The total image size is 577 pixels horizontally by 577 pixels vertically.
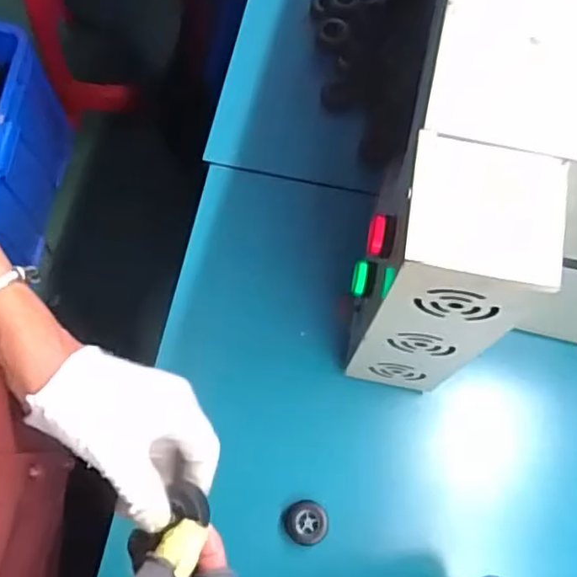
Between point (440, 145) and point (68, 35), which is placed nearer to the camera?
point (440, 145)

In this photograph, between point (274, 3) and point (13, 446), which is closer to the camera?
point (13, 446)

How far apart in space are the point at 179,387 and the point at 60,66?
1112 mm

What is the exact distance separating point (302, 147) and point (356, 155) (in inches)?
2.35

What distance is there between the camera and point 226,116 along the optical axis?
675 mm

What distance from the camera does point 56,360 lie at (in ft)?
1.168

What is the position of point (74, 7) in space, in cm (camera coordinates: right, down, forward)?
(-43.7, -57.4, 122.0)

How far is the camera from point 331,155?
66.4 centimetres

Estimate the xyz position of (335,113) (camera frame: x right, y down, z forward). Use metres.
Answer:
(0.052, -0.199, 0.692)

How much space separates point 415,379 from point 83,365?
303mm

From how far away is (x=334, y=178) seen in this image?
65.4cm

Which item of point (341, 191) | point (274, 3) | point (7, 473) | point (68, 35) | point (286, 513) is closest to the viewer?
point (7, 473)

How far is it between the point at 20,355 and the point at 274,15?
54.0cm

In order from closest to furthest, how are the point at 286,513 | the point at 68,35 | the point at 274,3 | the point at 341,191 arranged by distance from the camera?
the point at 286,513 → the point at 341,191 → the point at 274,3 → the point at 68,35

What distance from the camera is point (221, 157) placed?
2.153ft

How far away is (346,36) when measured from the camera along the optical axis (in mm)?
703

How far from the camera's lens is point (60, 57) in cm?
125.8

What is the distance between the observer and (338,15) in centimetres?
70.3

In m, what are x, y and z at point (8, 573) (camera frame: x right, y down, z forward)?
(-0.171, 0.173, 0.364)

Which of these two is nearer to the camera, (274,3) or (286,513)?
(286,513)

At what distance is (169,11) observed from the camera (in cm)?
120.3

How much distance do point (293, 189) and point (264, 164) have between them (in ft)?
0.140

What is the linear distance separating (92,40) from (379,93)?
842 mm
